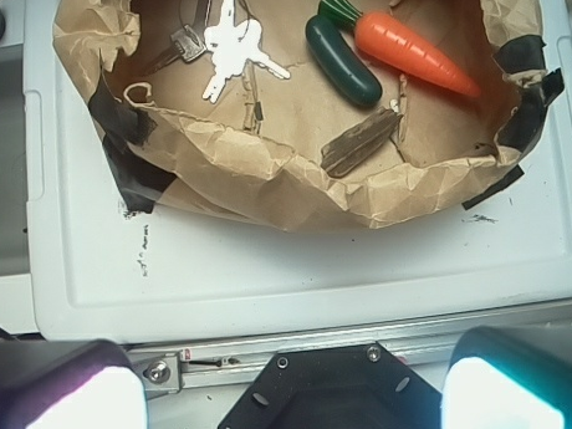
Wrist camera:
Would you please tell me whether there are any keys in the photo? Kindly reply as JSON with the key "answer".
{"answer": "yes"}
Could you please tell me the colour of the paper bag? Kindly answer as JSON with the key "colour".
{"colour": "brown"}
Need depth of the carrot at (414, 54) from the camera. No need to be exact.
~278 millimeters
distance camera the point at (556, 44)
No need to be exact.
~299 millimeters
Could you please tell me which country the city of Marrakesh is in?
Marrakesh is in Morocco.
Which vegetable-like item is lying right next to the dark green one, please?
The carrot
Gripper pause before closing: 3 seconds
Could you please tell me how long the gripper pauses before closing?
3 seconds
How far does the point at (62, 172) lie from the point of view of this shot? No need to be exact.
~291 millimeters
